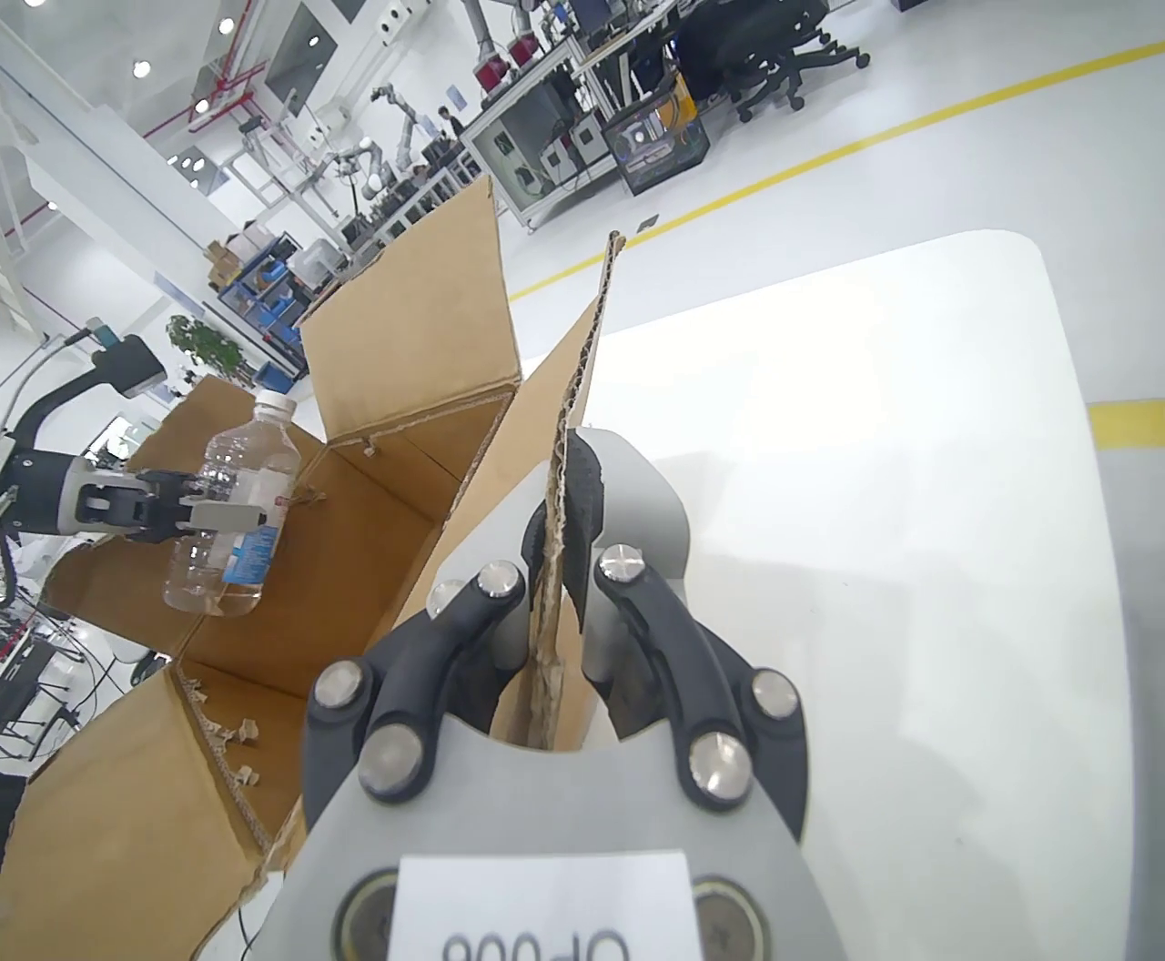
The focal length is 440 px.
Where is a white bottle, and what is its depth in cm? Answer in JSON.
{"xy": [252, 461], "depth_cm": 34.2}
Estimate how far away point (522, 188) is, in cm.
335.7
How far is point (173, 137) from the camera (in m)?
5.016
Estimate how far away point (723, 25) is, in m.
2.213
